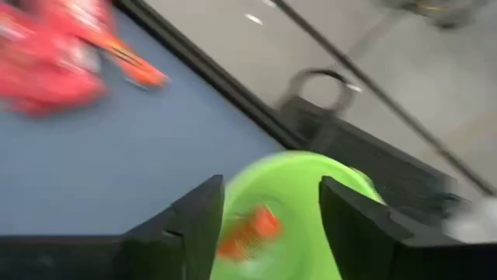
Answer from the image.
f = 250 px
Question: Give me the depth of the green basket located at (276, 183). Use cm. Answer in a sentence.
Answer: Its depth is about 22.1 centimeters.

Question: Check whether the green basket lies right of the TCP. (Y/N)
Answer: Y.

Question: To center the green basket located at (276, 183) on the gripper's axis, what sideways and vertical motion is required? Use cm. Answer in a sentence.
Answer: You'd move 1.3 centimeters to the right and 5.7 centimeters down.

